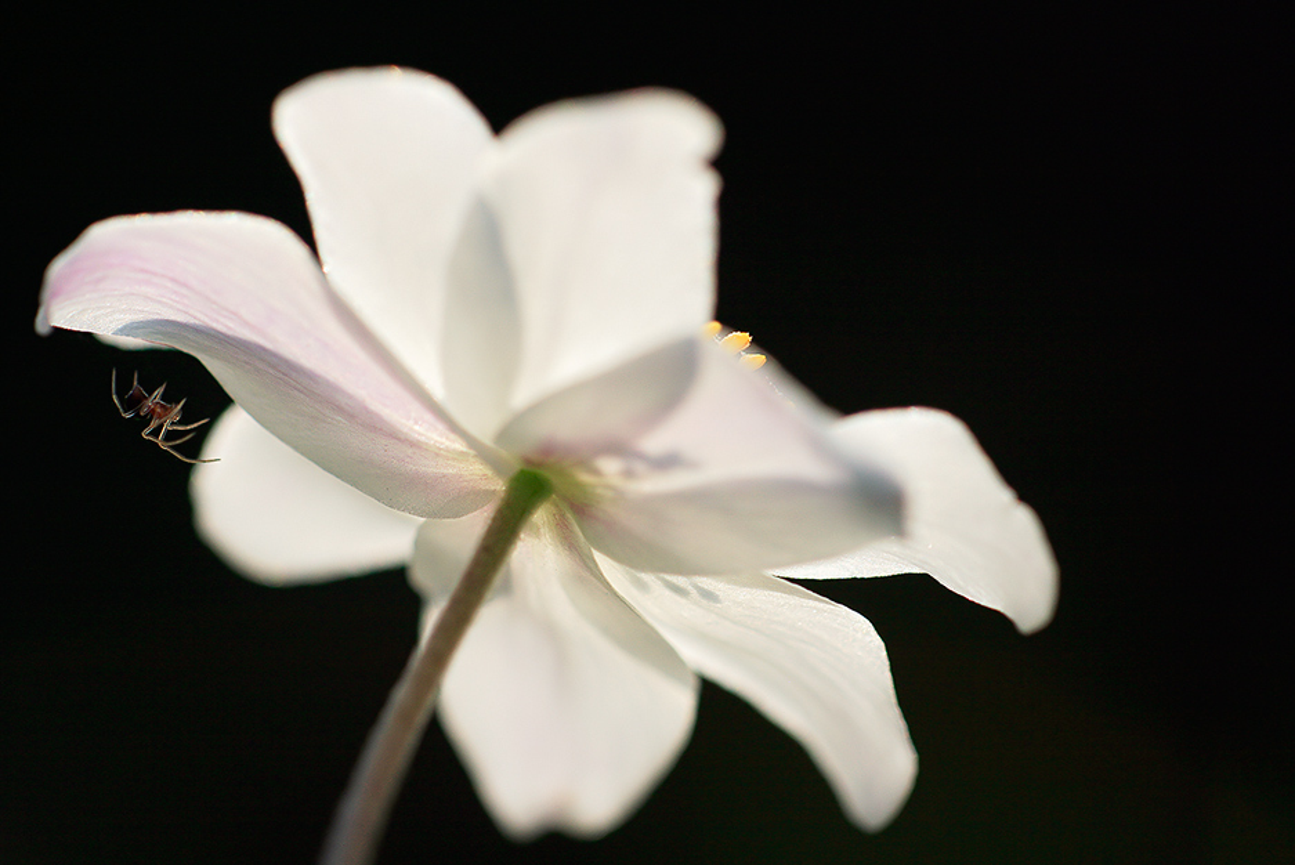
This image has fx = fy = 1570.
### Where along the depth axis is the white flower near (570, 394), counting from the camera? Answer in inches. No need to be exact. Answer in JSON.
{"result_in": 2}

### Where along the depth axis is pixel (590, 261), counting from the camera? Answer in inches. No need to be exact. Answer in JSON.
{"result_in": 2}

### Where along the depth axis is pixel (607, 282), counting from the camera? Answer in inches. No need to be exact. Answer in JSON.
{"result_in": 2}

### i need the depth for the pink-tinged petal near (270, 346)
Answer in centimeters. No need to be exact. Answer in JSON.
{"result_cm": 6}

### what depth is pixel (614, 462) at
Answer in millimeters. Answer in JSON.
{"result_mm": 61}

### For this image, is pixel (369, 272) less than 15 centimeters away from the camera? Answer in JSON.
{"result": true}

